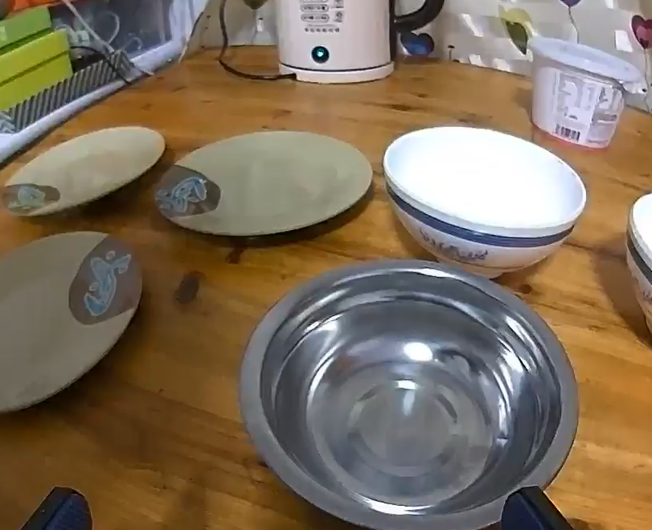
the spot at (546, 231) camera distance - 21.8 cm.
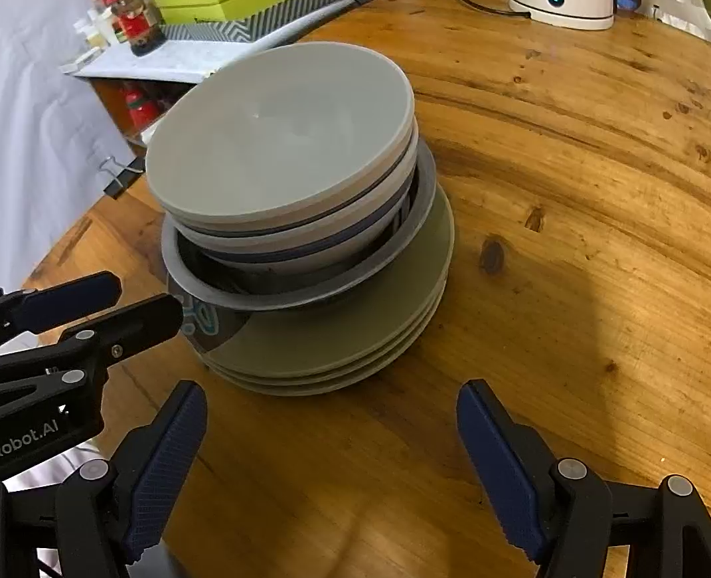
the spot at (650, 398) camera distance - 15.1 cm.
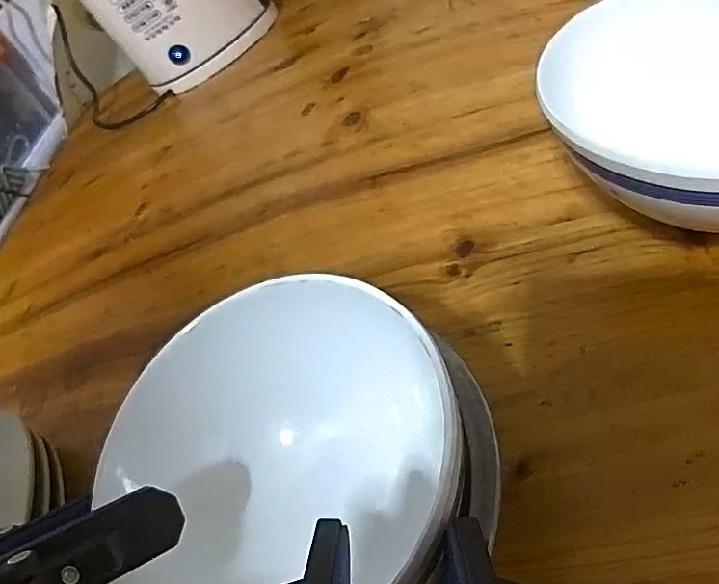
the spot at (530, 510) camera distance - 16.0 cm.
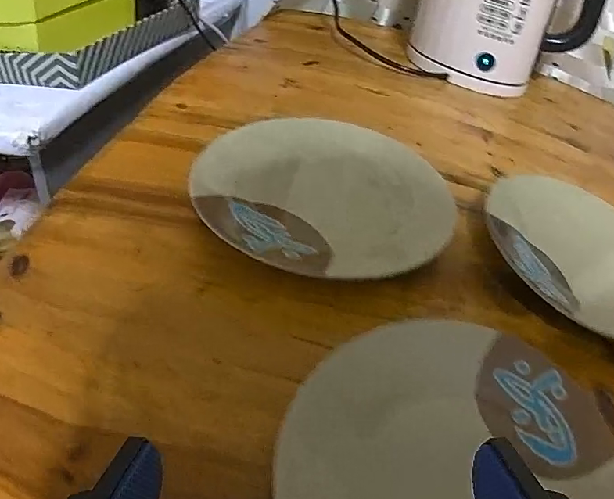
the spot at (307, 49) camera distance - 49.1 cm.
